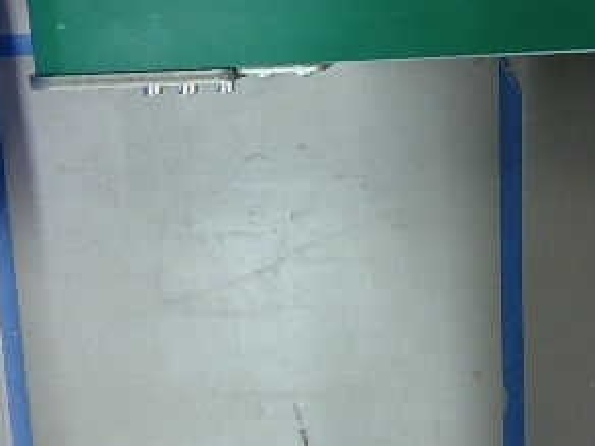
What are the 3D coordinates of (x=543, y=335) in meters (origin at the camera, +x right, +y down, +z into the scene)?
(0.115, 0.053, 0.440)

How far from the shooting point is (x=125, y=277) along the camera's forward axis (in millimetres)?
465

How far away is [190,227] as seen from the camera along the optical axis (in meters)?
0.453

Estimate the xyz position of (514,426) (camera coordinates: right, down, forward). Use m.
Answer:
(0.104, 0.098, 0.453)

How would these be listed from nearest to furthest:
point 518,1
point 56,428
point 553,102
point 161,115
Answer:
point 518,1, point 553,102, point 161,115, point 56,428

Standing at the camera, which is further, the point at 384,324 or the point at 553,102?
the point at 384,324

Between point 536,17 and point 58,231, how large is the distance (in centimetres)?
24.8

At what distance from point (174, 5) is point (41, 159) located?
13.1cm

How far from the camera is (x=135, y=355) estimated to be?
47.4 centimetres

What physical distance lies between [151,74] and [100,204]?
0.359 feet

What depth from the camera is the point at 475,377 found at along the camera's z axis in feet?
1.477

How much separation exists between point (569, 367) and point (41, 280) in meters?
0.253

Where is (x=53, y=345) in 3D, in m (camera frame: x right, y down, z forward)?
(-0.115, 0.058, 0.479)

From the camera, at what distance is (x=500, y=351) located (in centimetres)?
44.5

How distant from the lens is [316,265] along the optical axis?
0.449 metres

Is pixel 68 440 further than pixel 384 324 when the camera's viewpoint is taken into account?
Yes

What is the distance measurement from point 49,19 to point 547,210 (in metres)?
0.226

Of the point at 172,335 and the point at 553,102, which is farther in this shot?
the point at 172,335

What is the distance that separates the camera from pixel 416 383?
45.6cm

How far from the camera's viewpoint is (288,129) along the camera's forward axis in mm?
434

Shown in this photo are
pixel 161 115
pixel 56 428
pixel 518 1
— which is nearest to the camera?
pixel 518 1

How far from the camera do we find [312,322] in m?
0.456

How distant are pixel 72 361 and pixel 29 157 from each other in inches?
3.95
